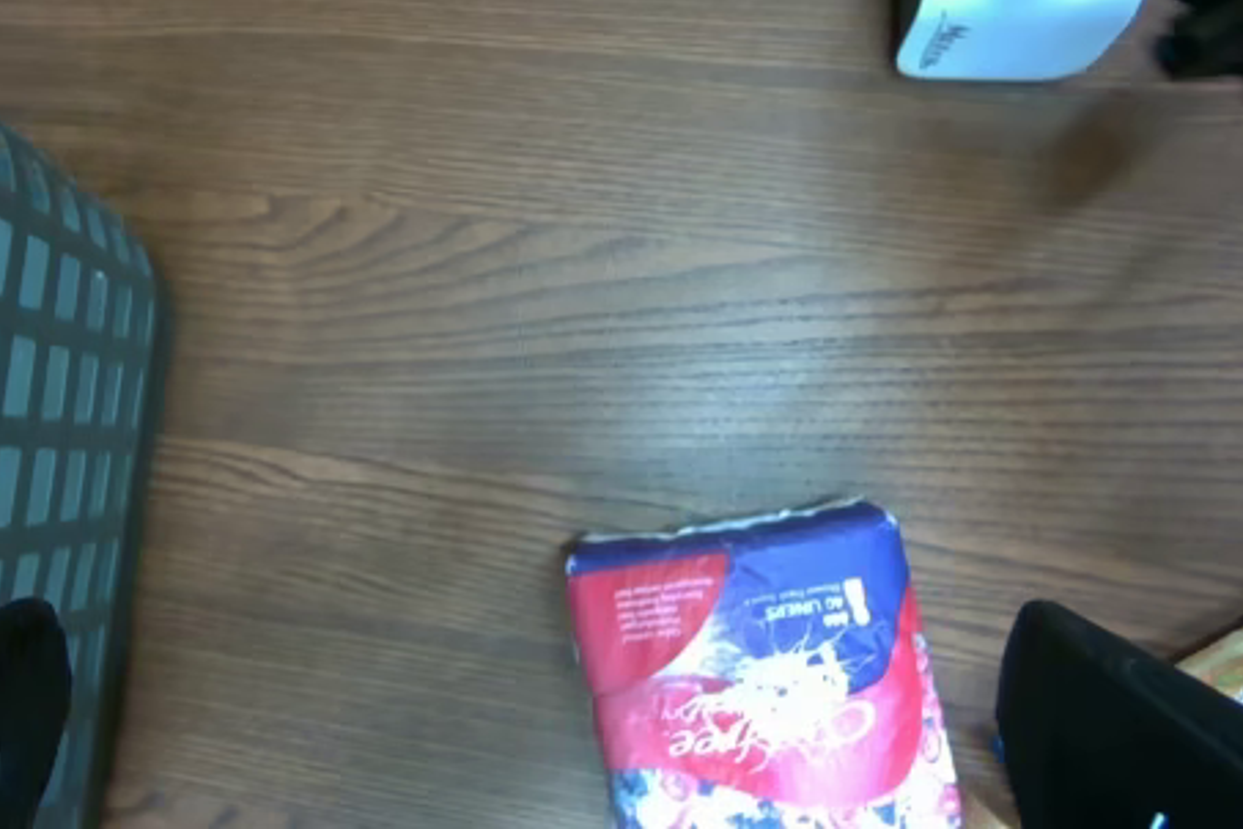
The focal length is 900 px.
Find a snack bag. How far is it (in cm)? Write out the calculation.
Pixel: (750, 640)
Edges: (596, 706), (928, 660)
Size in pixels = sqrt((928 - 596)**2 + (706 - 660)**2) = 335 px
Real size ~ 12.9 cm
Depth = focal length * real size / size in pixels = 900 * 12.9 / 335 = 34.7 cm
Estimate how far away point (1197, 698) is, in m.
0.070
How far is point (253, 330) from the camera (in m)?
0.441
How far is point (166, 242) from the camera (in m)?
0.453
